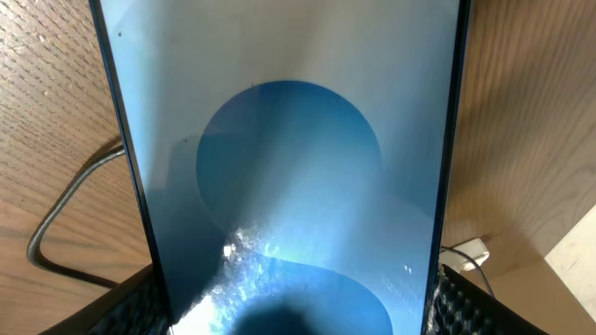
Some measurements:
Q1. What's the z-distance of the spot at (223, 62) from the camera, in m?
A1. Close to 0.061 meters.

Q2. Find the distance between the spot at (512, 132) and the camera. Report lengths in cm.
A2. It's roughly 26.2 centimeters from the lens.

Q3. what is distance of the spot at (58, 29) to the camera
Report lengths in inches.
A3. 4.6 inches or so.

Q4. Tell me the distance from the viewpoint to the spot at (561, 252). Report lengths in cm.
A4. Depth: 70.3 centimeters.

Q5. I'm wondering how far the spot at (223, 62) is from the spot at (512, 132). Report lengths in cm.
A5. About 27.9 centimeters.

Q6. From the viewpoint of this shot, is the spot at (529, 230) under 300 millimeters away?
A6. No

